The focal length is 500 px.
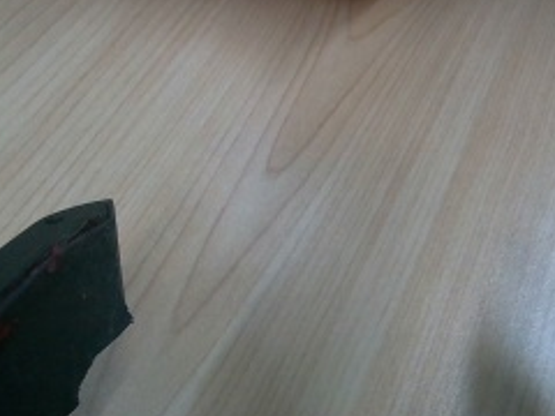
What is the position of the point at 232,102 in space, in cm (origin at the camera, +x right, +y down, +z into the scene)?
(-1.4, -3.3, 15.9)

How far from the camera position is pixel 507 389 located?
0.347 feet

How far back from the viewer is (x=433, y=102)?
14.9 cm

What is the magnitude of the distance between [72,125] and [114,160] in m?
0.022

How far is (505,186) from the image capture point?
13.1cm

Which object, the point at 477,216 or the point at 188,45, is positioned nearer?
the point at 477,216

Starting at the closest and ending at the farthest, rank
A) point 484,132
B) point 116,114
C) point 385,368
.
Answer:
point 385,368
point 484,132
point 116,114

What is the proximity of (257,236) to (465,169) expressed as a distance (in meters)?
0.060

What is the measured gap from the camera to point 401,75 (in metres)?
0.156

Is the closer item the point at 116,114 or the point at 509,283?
the point at 509,283

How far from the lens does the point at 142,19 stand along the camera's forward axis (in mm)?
186

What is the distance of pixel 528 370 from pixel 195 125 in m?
0.112

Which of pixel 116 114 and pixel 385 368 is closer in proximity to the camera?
pixel 385 368

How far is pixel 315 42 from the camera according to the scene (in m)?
0.169

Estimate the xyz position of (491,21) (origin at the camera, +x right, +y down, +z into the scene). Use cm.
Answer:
(7.2, -6.3, 16.4)

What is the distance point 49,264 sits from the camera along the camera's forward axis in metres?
0.073

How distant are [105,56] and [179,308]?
0.330 feet

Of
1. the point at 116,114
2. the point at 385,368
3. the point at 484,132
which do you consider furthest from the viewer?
the point at 116,114

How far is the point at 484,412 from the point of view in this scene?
104mm

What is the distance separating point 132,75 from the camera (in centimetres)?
17.1

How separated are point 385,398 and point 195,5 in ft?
0.494

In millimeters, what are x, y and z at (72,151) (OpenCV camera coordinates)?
(-63, -17, 157)

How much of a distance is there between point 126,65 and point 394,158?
0.098 m
